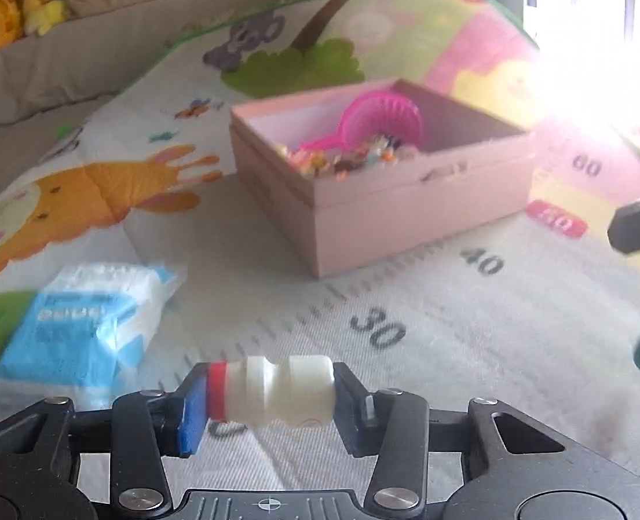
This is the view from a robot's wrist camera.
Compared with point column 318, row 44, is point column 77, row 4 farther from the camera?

yes

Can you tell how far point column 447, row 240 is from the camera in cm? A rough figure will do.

31 cm

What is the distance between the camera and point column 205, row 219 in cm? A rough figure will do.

35 cm

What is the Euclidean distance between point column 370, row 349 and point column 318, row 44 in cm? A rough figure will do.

50 cm

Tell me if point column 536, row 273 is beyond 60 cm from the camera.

no

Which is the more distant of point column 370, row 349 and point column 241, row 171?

point column 241, row 171

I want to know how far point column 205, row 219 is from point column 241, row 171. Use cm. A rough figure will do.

7 cm

